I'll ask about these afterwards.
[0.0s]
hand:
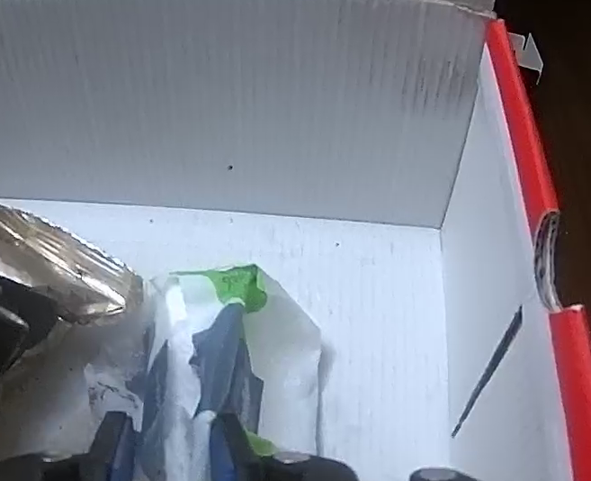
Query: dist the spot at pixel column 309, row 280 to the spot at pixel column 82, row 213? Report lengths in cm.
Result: 10.8cm.
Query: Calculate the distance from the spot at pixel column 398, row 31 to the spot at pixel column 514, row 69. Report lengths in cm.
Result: 4.8cm.
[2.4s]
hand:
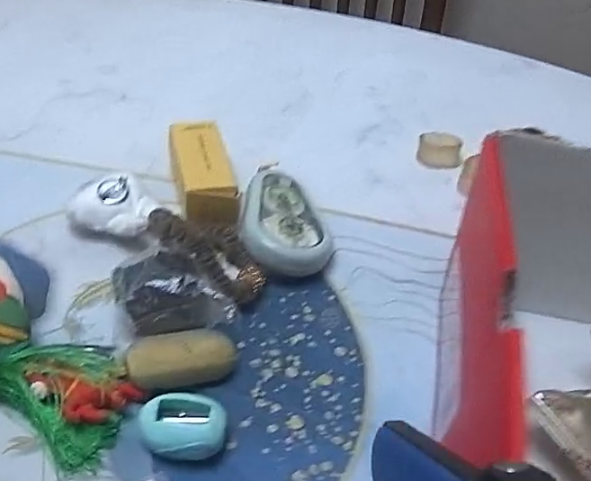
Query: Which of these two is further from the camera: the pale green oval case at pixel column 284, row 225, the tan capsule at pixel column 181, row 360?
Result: The pale green oval case.
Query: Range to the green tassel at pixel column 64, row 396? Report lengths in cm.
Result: 28.7cm.
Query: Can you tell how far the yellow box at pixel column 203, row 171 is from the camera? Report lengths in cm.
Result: 39.3cm.
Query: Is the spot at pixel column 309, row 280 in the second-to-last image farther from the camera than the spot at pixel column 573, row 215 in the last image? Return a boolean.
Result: False
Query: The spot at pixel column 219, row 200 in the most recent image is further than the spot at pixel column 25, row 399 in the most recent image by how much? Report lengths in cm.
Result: 9.9cm.
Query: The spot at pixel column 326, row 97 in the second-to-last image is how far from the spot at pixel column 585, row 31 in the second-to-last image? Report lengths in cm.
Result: 201.9cm.
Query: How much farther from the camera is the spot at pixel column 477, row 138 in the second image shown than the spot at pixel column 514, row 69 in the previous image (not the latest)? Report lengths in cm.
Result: 30.7cm.
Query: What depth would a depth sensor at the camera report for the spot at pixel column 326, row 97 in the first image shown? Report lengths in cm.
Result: 25.1cm.
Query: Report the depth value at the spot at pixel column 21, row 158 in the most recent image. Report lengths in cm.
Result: 44.4cm.
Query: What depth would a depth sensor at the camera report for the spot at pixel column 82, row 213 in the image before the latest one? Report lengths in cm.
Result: 29.3cm.
